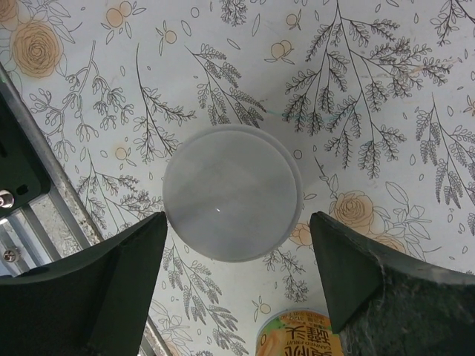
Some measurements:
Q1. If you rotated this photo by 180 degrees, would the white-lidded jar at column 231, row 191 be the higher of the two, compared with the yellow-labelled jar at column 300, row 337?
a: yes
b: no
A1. b

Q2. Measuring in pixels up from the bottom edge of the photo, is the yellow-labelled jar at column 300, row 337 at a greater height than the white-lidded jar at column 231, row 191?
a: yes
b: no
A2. b

